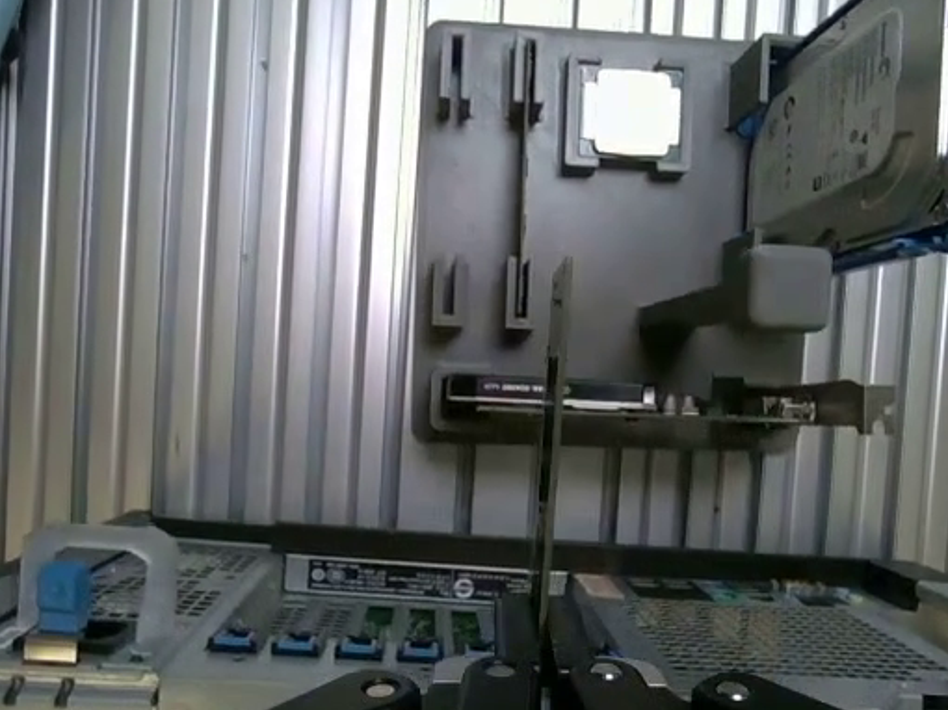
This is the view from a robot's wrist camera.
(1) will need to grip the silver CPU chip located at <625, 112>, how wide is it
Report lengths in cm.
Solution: 5.1
